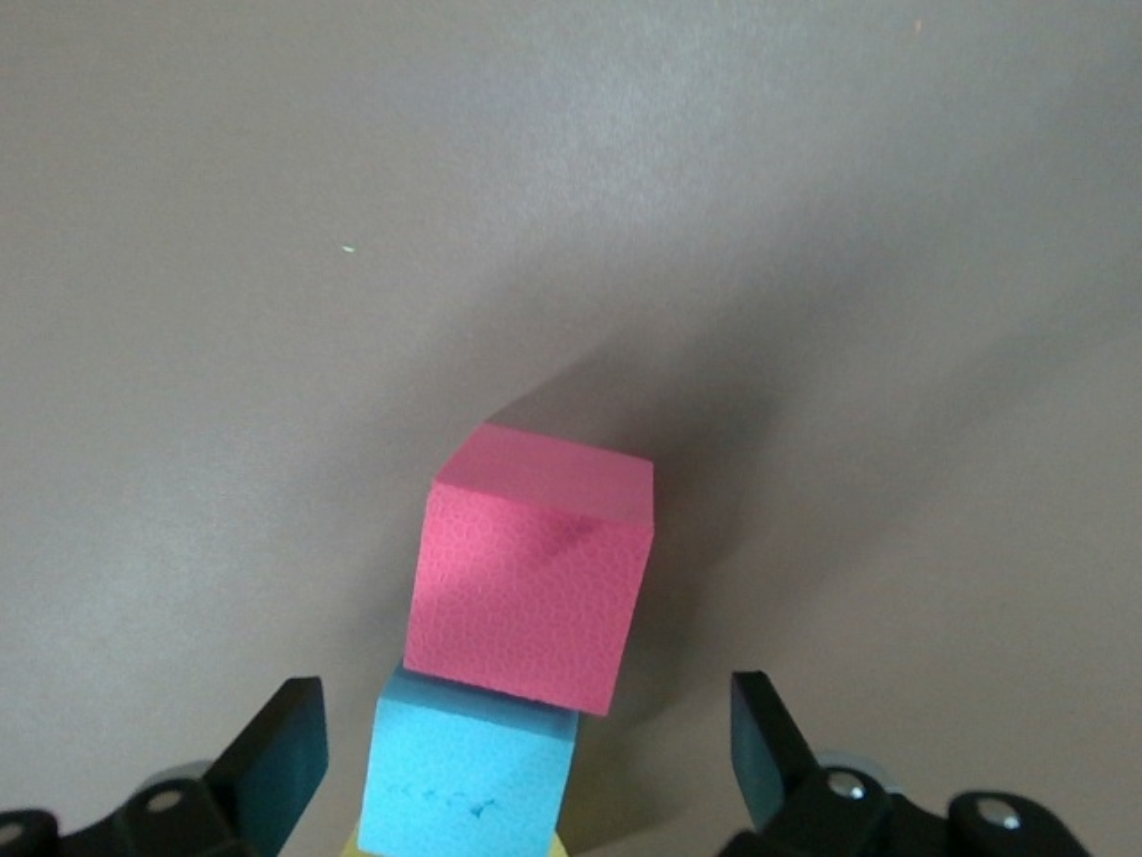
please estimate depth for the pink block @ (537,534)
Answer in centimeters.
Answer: The pink block @ (537,534) sits about 18.1 cm away.
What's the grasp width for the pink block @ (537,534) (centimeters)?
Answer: It's about 5.9 cm across.
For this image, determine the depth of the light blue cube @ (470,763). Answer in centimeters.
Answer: It's roughly 20.1 cm from the lens.
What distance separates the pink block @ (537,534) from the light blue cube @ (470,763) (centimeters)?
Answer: Estimated: 7.6 cm.
